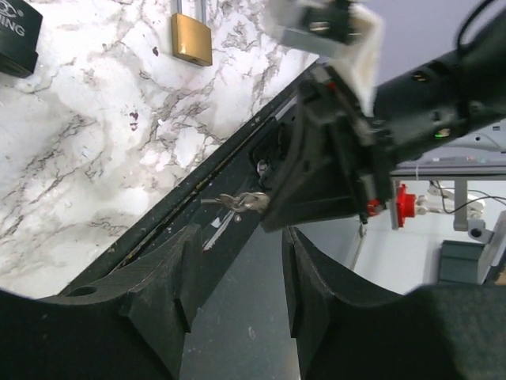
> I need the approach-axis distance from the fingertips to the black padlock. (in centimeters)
Around 15.0 centimeters.
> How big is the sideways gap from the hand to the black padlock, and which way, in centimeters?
Left: 15.8 centimeters.
